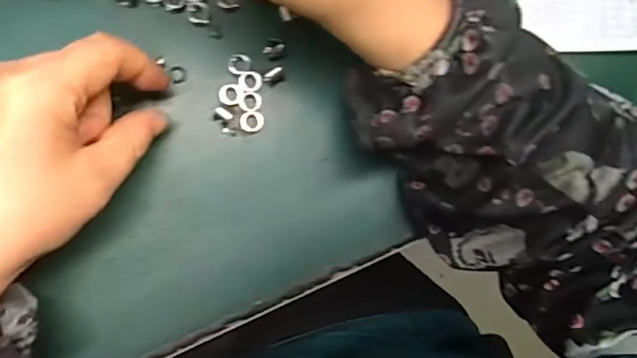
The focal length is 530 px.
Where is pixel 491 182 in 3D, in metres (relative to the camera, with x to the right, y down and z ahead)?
(0.074, 0.002, 0.228)

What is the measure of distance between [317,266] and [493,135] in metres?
0.112

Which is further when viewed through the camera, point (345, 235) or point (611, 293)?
point (345, 235)

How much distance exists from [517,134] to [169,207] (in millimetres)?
169

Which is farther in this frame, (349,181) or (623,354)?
(349,181)

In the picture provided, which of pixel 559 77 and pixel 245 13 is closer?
pixel 559 77

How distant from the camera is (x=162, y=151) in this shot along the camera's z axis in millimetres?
270

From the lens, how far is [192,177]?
27.2 centimetres

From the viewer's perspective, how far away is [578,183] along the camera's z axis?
0.228 metres

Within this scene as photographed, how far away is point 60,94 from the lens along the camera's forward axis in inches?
7.53

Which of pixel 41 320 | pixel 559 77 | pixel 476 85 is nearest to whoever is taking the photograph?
pixel 476 85

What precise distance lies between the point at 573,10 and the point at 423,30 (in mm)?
152

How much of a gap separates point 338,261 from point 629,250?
0.445ft

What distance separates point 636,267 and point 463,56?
12.3cm

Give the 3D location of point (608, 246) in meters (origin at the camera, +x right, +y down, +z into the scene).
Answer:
(0.129, 0.030, 0.236)

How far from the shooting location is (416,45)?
0.200 m

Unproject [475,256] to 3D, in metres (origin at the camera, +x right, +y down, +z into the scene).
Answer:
(0.079, 0.039, 0.269)

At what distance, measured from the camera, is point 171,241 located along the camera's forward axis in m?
0.270

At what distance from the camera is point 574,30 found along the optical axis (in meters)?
0.303

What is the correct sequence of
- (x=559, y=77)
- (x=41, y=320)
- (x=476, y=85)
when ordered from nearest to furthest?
(x=476, y=85), (x=559, y=77), (x=41, y=320)

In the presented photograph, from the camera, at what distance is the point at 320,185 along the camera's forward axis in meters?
0.277

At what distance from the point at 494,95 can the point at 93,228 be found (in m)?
0.196

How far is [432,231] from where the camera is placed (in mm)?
273
